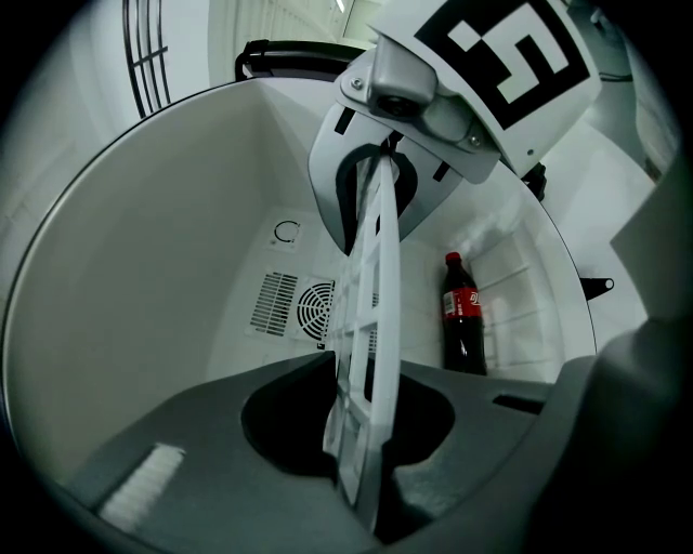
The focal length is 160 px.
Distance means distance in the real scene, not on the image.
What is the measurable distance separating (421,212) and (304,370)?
128 mm

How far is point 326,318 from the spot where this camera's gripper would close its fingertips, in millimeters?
107

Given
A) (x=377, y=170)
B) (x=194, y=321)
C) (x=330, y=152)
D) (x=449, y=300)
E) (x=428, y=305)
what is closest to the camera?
(x=330, y=152)

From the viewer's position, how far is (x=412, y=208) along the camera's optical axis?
0.359 feet

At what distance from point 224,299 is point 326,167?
20.7cm

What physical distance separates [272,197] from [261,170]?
6.1cm

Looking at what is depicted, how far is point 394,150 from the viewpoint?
0.278ft

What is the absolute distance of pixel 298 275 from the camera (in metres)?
0.240

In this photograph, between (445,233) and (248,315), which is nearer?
(248,315)

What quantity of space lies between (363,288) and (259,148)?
22.2 cm

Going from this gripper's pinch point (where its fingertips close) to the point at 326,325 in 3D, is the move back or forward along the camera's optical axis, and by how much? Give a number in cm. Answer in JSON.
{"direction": "forward", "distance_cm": 9.9}

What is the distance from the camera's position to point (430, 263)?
301mm

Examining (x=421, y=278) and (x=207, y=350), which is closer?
(x=207, y=350)

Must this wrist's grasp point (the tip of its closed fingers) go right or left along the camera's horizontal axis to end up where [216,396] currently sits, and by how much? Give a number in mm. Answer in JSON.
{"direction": "left", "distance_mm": 54}

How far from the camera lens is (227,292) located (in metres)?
0.198

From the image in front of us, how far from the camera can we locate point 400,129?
0.238 feet

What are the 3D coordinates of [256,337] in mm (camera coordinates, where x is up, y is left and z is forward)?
(-81, 115, 191)

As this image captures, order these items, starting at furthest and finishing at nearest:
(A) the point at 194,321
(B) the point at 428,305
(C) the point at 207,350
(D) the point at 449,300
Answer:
(B) the point at 428,305 → (D) the point at 449,300 → (C) the point at 207,350 → (A) the point at 194,321

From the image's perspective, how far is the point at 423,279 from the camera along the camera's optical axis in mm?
284

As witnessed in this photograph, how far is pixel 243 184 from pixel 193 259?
11.1 centimetres

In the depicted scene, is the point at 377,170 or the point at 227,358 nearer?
the point at 377,170

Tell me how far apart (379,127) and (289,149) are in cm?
17.3

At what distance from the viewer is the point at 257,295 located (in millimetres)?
214

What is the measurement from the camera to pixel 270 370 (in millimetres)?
71

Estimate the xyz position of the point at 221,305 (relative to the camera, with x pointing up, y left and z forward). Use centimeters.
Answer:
(-4.0, 16.4, 18.6)

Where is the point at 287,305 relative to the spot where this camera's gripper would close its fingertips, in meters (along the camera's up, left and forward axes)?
(0.011, 0.087, 0.108)

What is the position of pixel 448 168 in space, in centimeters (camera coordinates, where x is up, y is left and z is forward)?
(6.9, -6.7, 8.3)
